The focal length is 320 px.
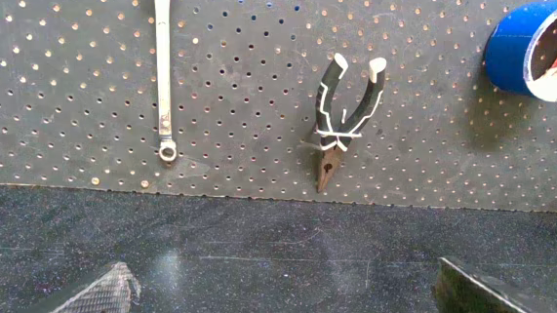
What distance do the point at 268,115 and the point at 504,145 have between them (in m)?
0.286

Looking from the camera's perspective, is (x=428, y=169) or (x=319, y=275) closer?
(x=319, y=275)

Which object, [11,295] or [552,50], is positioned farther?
[552,50]

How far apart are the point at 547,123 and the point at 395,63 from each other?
0.209 m

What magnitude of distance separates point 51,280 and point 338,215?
27.9 cm

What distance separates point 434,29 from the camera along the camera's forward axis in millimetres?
308

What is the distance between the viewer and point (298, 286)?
274 millimetres

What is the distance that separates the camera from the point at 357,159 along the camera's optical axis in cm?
36.6

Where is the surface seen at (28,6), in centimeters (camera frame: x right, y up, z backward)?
(-21.1, 12.7, -26.5)

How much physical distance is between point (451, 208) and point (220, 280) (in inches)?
12.35

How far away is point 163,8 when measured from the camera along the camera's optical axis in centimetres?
26.9

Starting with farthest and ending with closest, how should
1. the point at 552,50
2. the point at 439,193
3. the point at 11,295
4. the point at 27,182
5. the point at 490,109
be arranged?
the point at 439,193 > the point at 490,109 > the point at 27,182 > the point at 552,50 > the point at 11,295

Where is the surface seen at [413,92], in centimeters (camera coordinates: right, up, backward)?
(14.2, 6.8, -33.6)

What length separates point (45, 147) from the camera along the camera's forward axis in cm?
31.7

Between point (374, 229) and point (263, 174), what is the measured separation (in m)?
0.138

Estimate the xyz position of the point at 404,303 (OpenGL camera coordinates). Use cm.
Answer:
(11.0, -12.9, -27.3)

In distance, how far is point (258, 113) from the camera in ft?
1.078

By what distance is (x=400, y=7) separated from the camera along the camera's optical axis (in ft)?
0.970

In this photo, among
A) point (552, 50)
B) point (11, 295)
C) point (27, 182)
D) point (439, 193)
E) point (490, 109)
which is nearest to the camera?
point (11, 295)

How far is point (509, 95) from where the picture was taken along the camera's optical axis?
0.348 m

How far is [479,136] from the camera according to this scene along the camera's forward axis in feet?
1.211

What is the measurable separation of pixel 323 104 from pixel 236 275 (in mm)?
171

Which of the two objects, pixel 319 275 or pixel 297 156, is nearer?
pixel 319 275
